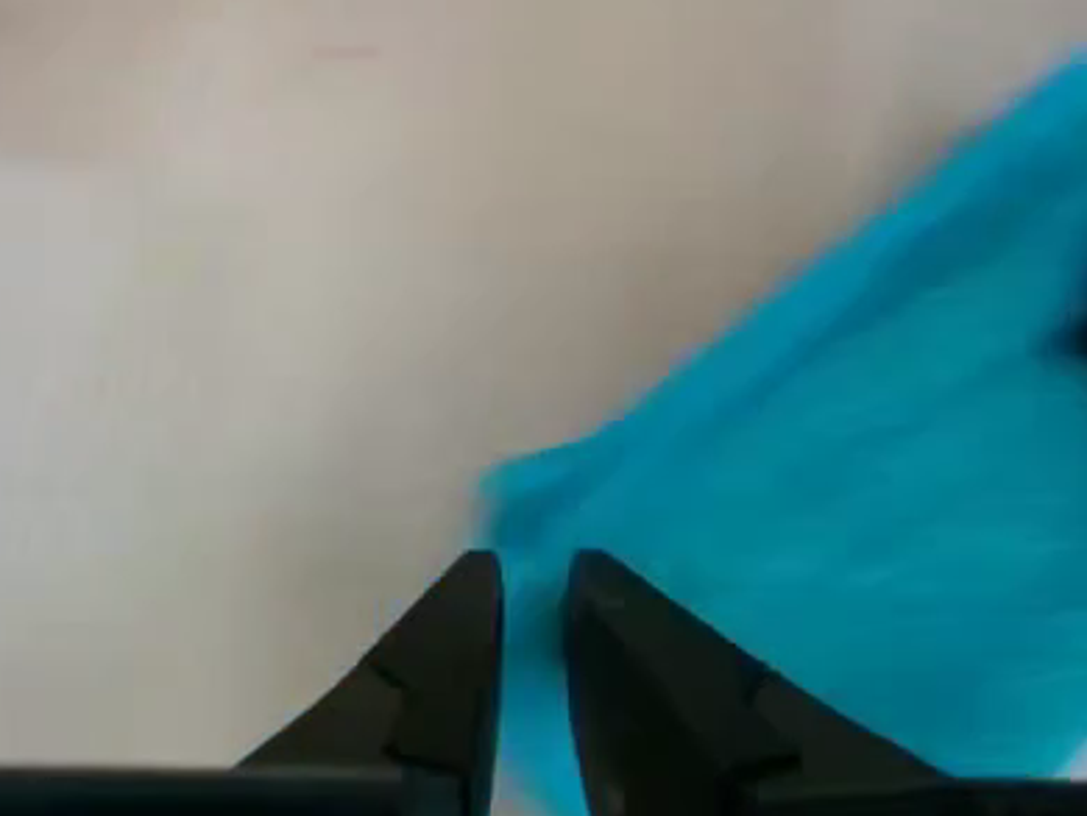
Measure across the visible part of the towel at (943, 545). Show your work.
Real size ≈ 8.9 cm
Edges: (770, 300), (1085, 746)
Apparent size = √((1085 − 770)² + (746 − 300)²) = 546 px
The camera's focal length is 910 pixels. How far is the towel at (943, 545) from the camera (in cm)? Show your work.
Depth = focal length × real size ÷ apparent size = 910 × 8.9 ÷ 546 = 14.8 cm
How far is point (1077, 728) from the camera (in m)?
0.146
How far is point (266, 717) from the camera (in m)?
0.125
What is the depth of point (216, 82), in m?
0.137
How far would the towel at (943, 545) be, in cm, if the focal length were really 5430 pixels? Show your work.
Depth = focal length × real size ÷ apparent size = 5430 × 8.9 ÷ 546 = 88.5 cm
